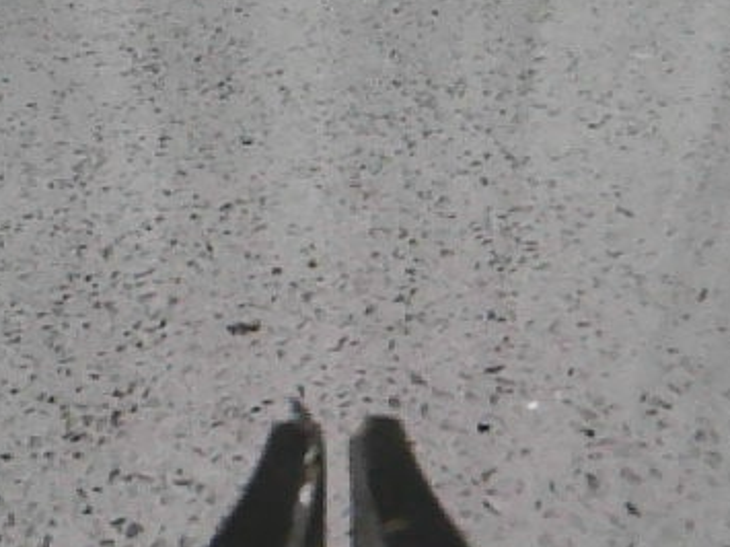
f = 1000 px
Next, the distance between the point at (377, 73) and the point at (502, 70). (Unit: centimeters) 3 centimeters
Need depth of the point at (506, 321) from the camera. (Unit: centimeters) 19 centimeters
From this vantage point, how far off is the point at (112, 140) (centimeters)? 24 centimeters
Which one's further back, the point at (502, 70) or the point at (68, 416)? the point at (502, 70)
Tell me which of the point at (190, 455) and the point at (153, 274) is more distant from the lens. the point at (153, 274)
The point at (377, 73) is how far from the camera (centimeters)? 27 centimeters
